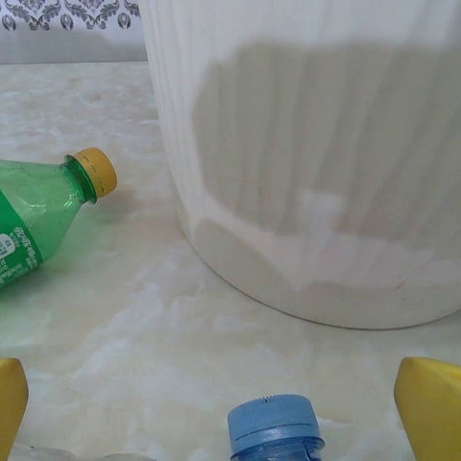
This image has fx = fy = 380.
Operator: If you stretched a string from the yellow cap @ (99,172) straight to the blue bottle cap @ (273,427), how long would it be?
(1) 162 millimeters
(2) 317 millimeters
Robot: 1
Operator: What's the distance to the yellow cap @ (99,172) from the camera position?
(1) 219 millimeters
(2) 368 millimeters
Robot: 1
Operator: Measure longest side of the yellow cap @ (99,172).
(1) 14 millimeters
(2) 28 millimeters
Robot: 2
